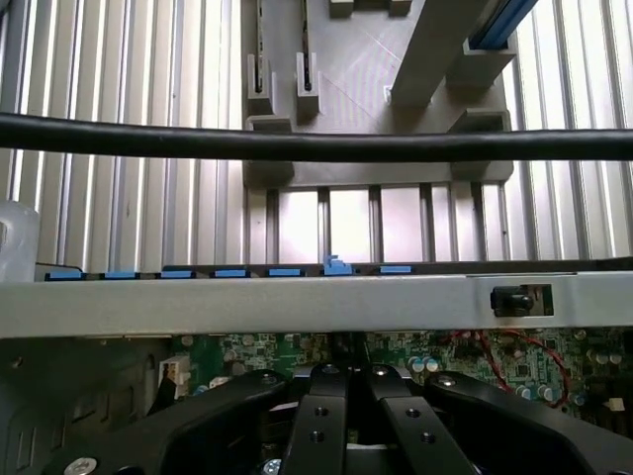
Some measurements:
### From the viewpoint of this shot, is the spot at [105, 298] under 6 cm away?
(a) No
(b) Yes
a

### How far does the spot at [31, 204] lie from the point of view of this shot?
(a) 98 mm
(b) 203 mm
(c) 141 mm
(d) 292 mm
d

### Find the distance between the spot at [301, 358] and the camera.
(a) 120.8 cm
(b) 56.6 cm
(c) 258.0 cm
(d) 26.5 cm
d

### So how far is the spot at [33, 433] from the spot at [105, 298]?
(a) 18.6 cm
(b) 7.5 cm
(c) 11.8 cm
b

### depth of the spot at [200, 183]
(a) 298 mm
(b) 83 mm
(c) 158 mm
a

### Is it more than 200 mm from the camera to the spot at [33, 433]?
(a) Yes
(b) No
b

